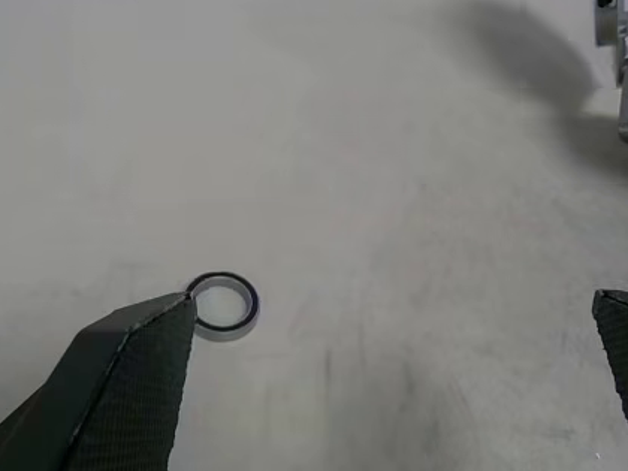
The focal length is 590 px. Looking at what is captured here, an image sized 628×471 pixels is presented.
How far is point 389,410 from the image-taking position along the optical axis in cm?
14.4

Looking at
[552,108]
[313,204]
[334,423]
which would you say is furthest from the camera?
[552,108]

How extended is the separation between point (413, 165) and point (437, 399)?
8.6cm

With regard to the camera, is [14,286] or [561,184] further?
[561,184]

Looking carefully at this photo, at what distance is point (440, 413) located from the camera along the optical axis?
14.6cm

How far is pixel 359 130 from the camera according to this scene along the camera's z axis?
21.0 centimetres

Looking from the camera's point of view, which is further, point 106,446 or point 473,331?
point 473,331

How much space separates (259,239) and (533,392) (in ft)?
0.284

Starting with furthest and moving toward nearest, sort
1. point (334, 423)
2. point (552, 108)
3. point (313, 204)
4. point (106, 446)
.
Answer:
point (552, 108)
point (313, 204)
point (334, 423)
point (106, 446)

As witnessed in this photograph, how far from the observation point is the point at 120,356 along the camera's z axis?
73mm

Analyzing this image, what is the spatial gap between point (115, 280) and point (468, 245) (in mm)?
106

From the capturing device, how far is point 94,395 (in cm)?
6.6

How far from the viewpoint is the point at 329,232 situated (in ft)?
0.585

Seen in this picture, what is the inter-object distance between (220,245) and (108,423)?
102 millimetres

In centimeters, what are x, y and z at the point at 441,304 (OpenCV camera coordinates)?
(3.7, 2.0, 16.8)

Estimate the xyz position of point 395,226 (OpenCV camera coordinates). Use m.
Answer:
(0.026, -0.003, 0.184)

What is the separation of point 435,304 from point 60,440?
0.405ft

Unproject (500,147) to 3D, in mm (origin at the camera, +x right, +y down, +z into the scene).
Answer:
(70, -33, 219)

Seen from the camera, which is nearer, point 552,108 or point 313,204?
point 313,204

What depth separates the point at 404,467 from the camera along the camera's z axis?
136mm

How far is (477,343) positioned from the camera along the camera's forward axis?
16.1cm

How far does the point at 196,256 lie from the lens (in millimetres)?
164

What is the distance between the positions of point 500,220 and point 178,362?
133mm
